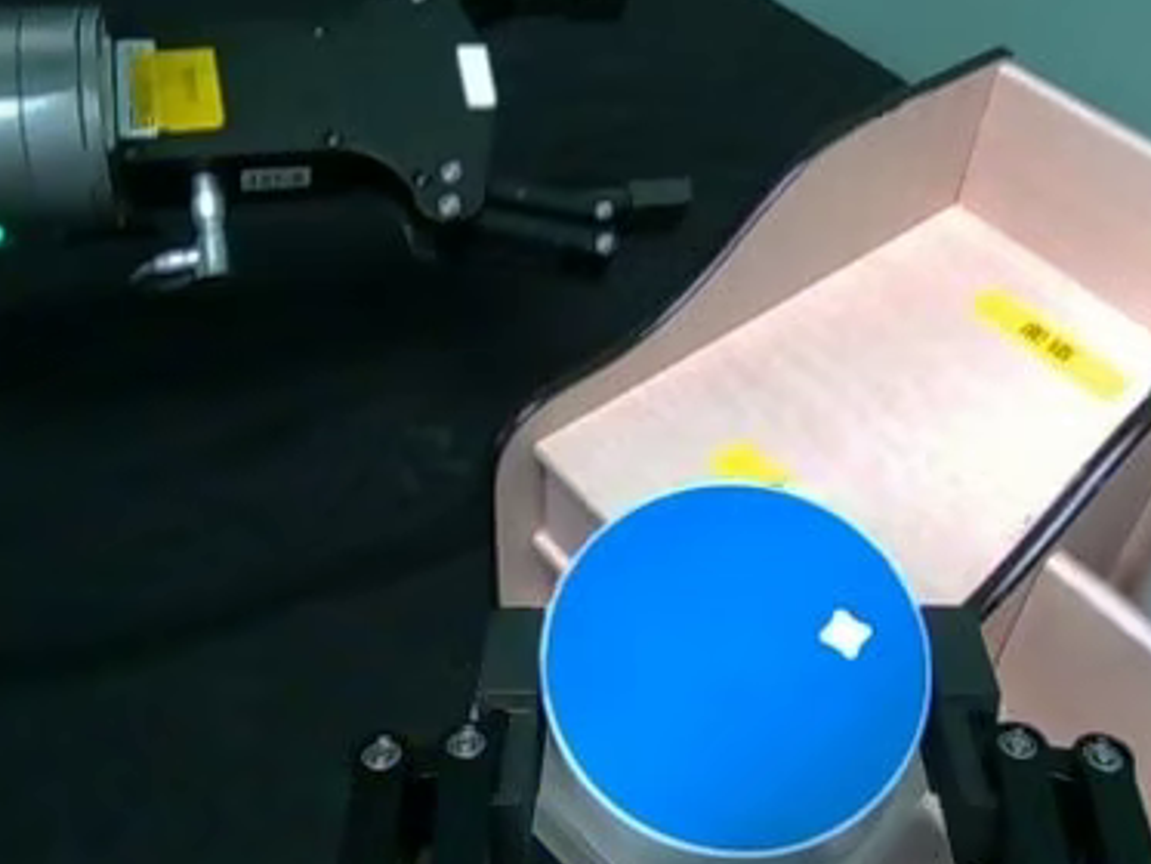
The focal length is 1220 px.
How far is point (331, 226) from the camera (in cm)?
49.2
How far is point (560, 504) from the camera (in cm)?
32.0
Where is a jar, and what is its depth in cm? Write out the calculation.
Pixel: (739, 677)
Opposite edges: (541, 695), (930, 695)
Size in pixels = 930 - 541 = 389 px
Real size ≈ 4.7 cm
Depth = focal length × real size / size in pixels = 1220 × 4.7 / 389 = 14.7 cm
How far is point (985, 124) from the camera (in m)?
0.378
